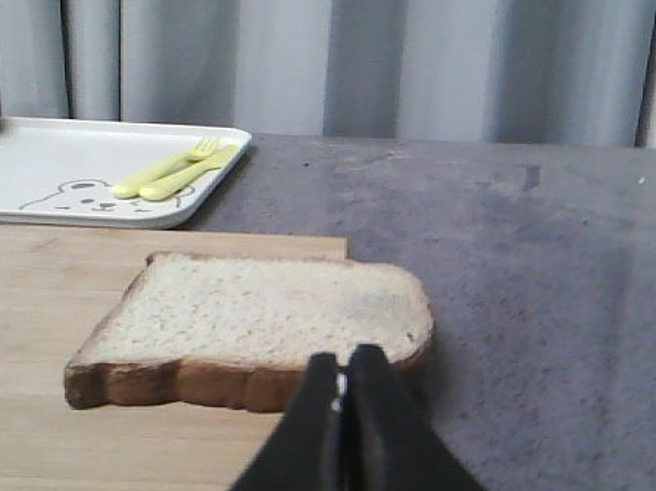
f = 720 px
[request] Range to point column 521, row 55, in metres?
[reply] About 0.74 metres from the camera.
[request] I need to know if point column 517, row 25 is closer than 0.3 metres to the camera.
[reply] no
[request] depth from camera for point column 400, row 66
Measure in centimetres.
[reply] That's 77 centimetres.
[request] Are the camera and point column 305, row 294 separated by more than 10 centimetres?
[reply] yes
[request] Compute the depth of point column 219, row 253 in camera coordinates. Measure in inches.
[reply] It's roughly 16 inches from the lens.
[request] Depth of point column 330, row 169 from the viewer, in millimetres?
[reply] 642 millimetres.
